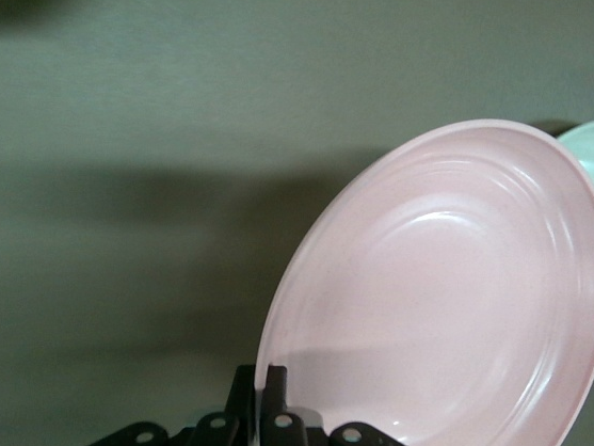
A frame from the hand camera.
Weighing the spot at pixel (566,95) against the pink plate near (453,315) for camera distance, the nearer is the pink plate near (453,315).
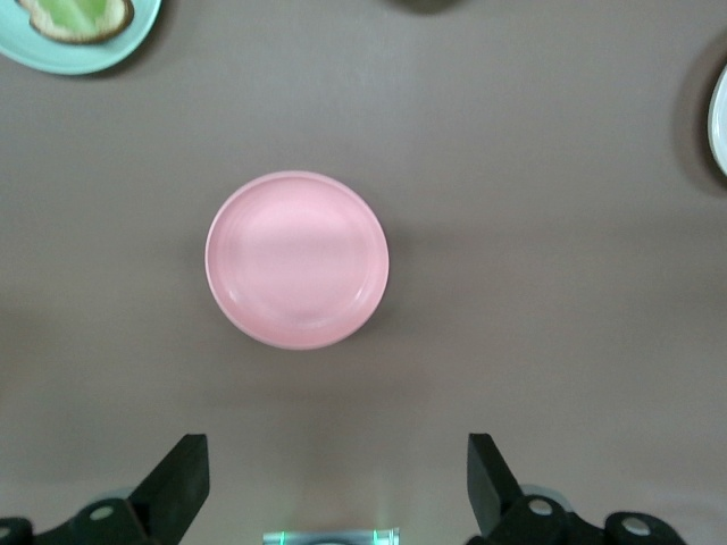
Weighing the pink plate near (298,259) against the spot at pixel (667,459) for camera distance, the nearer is the pink plate near (298,259).
